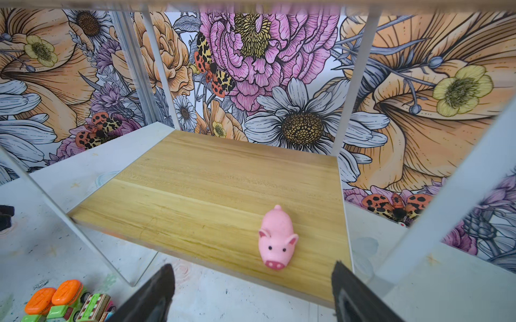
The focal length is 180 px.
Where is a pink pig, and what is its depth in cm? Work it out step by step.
Position in the image: (278, 238)
Endpoints: (259, 231), (295, 244)
Size in pixels = sqrt((295 - 259)^2 + (244 - 231)^2) = 38 px
Physical size: about 3.1 cm
Distance = focal length * physical size / size in pixels = 180 * 3.1 / 38 = 14.7 cm
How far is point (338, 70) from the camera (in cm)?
33.9
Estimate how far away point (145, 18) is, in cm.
24.5
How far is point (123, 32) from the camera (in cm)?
59.4
